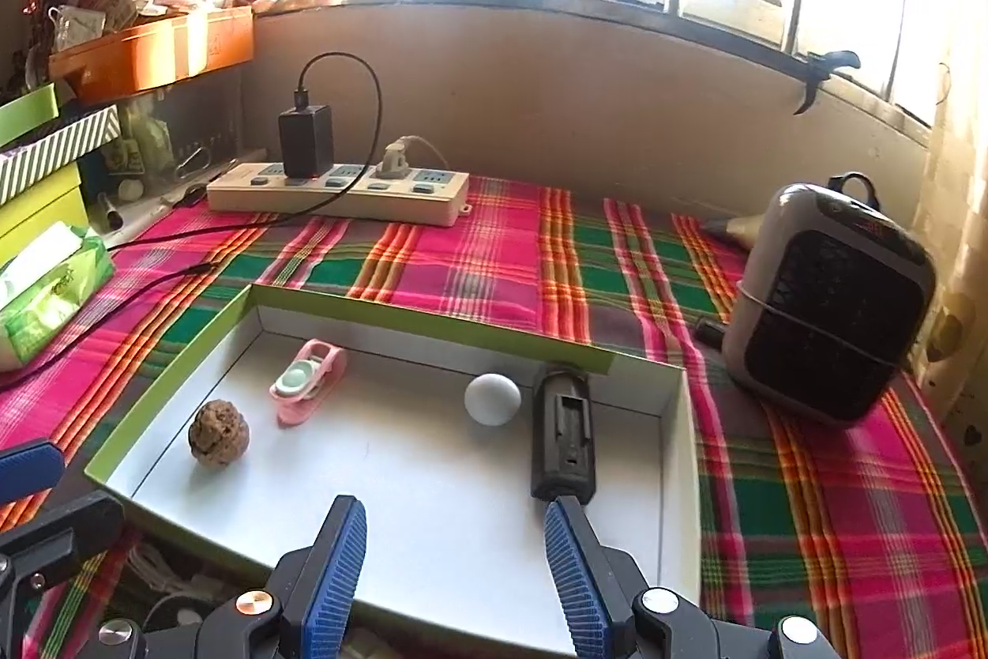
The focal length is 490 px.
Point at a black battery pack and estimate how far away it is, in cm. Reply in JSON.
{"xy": [561, 437], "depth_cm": 20.2}
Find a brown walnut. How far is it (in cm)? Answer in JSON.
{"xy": [217, 432], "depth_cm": 19.0}
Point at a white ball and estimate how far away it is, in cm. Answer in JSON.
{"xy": [493, 398], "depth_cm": 22.1}
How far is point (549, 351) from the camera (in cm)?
23.1
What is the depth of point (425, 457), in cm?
21.7
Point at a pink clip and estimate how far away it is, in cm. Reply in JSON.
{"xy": [305, 377], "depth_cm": 22.1}
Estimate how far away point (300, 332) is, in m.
0.268
